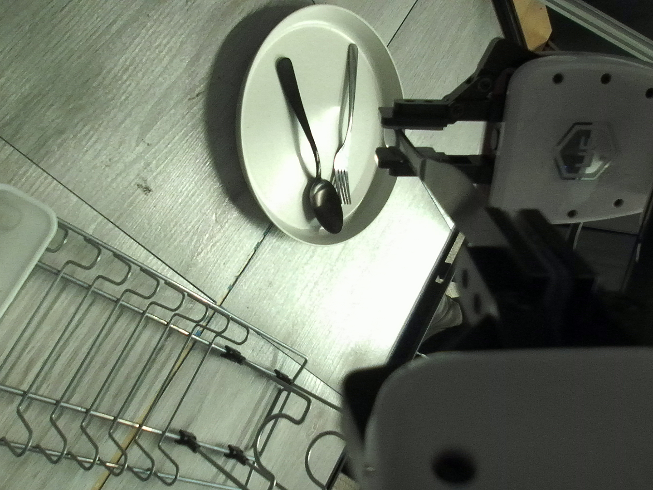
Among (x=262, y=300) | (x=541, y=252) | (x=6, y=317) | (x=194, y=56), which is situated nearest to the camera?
(x=541, y=252)

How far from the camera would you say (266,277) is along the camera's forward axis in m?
0.533

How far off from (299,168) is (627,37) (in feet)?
1.802

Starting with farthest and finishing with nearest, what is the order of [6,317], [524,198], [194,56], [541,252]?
[194,56] → [6,317] → [524,198] → [541,252]

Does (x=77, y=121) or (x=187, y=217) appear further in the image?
(x=187, y=217)

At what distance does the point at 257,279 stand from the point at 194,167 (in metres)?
0.140

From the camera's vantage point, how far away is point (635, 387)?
0.075 m

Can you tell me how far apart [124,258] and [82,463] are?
0.179 metres

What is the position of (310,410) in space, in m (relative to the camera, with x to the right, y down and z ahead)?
(-0.020, 0.208, 0.615)

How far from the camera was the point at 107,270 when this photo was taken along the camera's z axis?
40.3 centimetres

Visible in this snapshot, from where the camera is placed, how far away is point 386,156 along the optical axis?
0.329 m

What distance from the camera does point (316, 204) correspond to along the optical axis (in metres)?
0.551

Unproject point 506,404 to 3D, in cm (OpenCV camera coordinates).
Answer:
(2.6, 2.4, 7.3)

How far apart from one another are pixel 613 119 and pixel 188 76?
0.333 m

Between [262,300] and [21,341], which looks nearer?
[21,341]

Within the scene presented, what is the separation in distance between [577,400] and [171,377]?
445 millimetres

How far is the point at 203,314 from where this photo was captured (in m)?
0.480

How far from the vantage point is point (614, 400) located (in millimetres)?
73

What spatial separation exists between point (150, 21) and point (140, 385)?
1.042ft

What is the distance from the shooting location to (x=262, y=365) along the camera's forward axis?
0.548 meters

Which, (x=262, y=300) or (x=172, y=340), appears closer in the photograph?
(x=172, y=340)

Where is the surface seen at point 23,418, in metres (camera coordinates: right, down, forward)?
(-0.236, 0.136, 0.374)

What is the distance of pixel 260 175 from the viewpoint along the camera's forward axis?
50.2 cm
